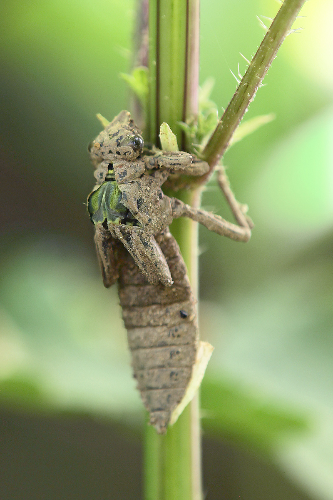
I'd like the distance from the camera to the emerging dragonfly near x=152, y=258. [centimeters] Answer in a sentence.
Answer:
The depth of the emerging dragonfly near x=152, y=258 is 5.3cm.
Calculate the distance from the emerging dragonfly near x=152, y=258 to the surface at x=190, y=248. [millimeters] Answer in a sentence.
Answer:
The Euclidean distance from the emerging dragonfly near x=152, y=258 to the surface at x=190, y=248 measures 4mm.
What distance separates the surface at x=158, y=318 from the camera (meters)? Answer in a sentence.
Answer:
The distance between the lens and the surface at x=158, y=318 is 0.056m.
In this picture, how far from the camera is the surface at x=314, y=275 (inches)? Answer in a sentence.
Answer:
The camera sees the surface at x=314, y=275 at a depth of 3.1in.
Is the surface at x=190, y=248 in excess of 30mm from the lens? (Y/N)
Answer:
Y
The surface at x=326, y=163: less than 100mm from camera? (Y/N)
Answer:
Y
